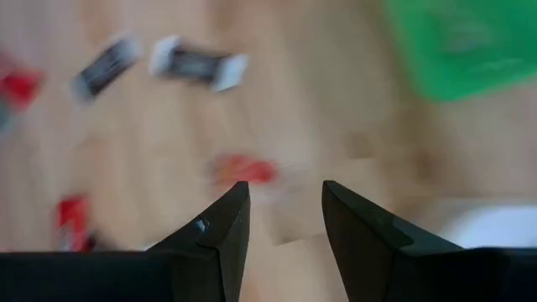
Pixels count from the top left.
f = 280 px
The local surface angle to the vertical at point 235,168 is 85°.
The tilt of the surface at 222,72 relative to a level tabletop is 4°.
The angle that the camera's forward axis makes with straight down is 14°.
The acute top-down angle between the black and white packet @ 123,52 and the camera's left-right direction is 35°.
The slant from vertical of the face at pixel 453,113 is 90°.
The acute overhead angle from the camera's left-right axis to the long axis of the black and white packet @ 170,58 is 17°.
